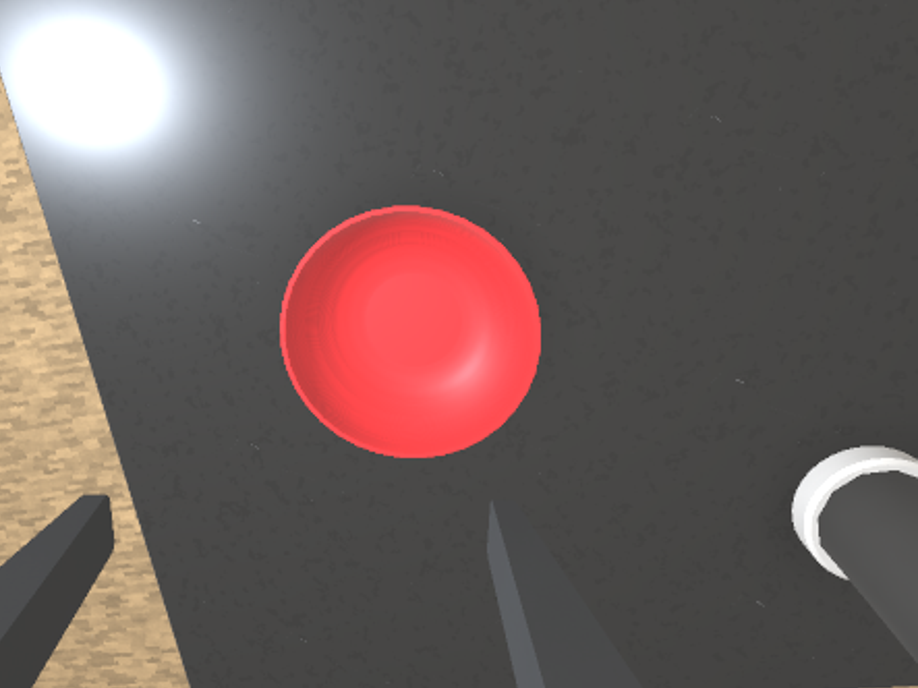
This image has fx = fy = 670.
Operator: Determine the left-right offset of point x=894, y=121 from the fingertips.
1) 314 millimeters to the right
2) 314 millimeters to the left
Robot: 1
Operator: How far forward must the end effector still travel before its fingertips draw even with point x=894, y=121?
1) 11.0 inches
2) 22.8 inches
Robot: 1
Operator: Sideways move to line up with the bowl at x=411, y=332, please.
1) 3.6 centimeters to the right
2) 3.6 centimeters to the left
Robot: 1
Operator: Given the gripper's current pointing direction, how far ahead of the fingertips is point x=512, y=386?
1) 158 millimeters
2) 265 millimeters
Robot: 2
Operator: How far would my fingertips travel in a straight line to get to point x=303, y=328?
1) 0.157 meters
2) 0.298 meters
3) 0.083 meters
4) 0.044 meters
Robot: 2
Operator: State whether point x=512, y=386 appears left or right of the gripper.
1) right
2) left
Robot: 1
